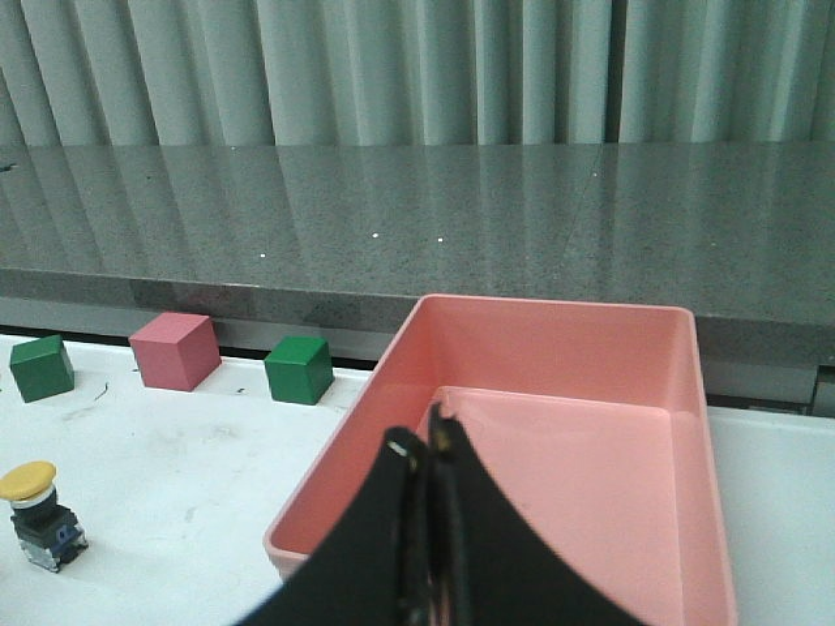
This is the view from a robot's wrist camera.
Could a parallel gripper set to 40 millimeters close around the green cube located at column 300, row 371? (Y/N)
N
